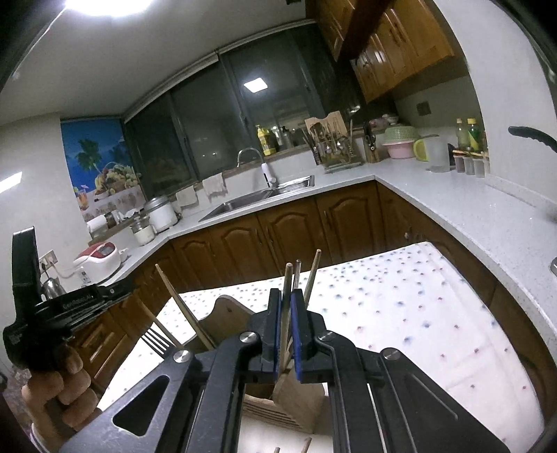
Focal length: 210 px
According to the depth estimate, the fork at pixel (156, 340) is 0.2 m from the camera.
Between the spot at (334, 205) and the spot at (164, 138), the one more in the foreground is the spot at (334, 205).
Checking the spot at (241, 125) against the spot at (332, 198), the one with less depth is the spot at (332, 198).
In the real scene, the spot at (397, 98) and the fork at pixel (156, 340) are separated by 1.9 m, point to point.
